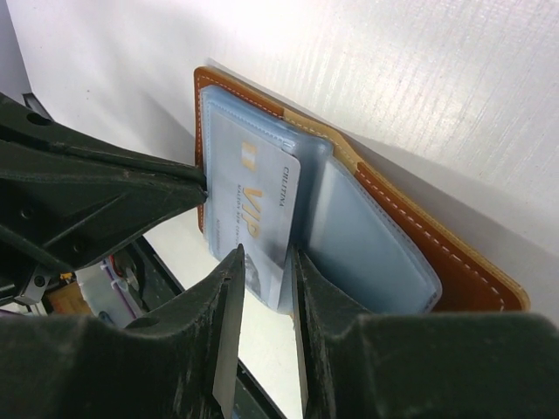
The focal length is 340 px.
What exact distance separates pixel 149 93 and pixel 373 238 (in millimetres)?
180

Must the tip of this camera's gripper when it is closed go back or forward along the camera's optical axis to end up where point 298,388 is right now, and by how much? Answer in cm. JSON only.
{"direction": "forward", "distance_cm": 6.2}

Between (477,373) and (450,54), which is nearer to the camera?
(477,373)

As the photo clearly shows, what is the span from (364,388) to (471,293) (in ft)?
0.255

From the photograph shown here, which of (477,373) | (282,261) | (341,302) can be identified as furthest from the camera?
(282,261)

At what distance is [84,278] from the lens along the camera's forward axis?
754mm

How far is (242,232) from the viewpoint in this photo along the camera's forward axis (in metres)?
0.166

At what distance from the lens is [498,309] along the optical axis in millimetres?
94

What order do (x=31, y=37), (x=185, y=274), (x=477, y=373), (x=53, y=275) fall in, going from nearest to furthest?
(x=477, y=373) < (x=53, y=275) < (x=185, y=274) < (x=31, y=37)

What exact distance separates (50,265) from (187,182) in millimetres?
83

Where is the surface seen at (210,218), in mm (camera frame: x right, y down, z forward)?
(-39, 4, 188)

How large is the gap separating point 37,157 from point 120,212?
0.042m

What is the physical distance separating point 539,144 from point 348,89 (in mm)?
57

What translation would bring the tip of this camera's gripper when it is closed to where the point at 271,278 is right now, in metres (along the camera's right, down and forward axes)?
(0.001, 0.012, 0.012)

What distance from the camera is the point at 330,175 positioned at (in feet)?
0.391

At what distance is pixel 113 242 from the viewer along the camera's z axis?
0.179 m

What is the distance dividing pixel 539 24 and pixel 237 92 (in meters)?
0.105

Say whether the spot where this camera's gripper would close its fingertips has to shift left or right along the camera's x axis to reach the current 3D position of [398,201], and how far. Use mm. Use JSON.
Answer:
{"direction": "right", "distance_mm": 42}

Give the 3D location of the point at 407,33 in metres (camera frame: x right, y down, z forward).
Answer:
(0.035, -0.049, 0.094)

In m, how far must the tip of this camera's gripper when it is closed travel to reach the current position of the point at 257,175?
0.035

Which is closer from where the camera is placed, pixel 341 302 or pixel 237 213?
pixel 341 302

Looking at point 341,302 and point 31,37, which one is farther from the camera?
point 31,37

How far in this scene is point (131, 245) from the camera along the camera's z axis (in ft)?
1.238

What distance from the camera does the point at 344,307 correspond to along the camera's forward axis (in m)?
0.084

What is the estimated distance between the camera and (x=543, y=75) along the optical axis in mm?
76

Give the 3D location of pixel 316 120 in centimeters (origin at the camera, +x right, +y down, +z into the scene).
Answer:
(1.3, -3.4, 12.7)

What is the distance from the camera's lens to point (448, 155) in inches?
3.81
